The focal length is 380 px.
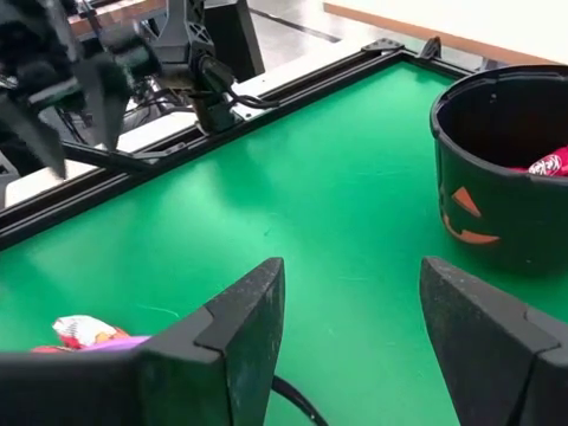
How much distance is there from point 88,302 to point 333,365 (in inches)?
11.29

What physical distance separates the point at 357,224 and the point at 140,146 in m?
0.422

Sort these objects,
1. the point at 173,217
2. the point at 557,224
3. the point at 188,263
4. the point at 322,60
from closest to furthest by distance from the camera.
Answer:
the point at 557,224 < the point at 188,263 < the point at 173,217 < the point at 322,60

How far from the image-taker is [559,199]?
0.240 m

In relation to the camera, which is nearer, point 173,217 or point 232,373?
point 232,373

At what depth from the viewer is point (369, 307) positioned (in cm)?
35.4

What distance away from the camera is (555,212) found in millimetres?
250

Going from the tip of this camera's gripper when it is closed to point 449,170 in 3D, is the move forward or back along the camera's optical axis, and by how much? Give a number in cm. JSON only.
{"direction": "forward", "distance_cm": 19.2}

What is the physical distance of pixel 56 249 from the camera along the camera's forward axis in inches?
20.80

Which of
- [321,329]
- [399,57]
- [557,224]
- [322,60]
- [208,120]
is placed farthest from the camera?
[322,60]

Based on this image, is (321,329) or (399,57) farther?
(399,57)

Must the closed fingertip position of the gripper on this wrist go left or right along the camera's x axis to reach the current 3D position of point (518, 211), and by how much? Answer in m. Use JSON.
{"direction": "right", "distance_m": 0.151}

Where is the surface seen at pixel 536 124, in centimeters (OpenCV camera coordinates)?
(25.5, -8.9, 36.3)

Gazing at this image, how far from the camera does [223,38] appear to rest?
2428mm

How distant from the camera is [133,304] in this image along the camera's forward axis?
1.398ft

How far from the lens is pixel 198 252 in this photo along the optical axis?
1.513ft

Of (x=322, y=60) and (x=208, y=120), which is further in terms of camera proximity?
(x=322, y=60)

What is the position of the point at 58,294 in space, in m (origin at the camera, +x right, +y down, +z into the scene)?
(-0.258, 0.094, 0.466)

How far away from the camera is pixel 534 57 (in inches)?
22.26

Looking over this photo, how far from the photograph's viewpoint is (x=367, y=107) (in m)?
0.611

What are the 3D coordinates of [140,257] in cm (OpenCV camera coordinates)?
(-17.1, 5.3, 47.8)

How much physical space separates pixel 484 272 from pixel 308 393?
7.72 inches

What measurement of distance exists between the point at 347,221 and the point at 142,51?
271 mm

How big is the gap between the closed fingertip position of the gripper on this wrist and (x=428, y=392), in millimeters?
236

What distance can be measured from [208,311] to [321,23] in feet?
12.106

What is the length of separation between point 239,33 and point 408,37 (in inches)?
74.55

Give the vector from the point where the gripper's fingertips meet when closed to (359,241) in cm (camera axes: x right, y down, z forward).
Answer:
(6.2, 1.4, 30.5)
